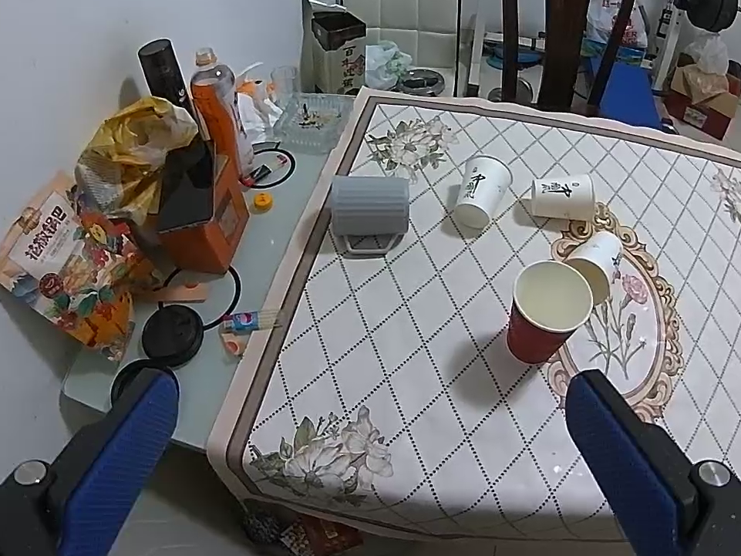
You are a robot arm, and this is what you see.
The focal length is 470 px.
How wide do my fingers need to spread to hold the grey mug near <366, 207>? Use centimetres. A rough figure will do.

10

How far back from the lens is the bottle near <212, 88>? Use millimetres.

638

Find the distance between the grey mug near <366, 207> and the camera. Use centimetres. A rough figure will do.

62

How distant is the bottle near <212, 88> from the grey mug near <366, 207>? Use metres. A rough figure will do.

0.28

